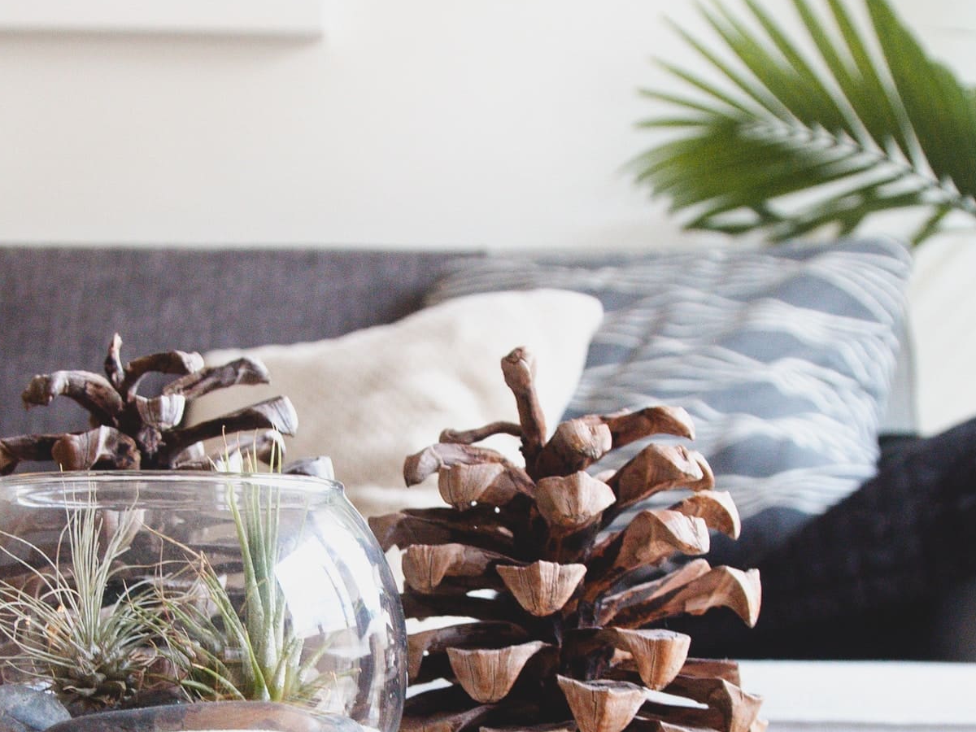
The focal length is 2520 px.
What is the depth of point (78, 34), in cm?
263.2
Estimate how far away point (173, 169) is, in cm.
265.0
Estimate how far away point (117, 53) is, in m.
2.63
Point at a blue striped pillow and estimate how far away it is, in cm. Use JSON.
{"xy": [742, 354], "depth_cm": 202.5}
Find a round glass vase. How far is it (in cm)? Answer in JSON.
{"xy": [166, 672], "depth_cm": 94.6}
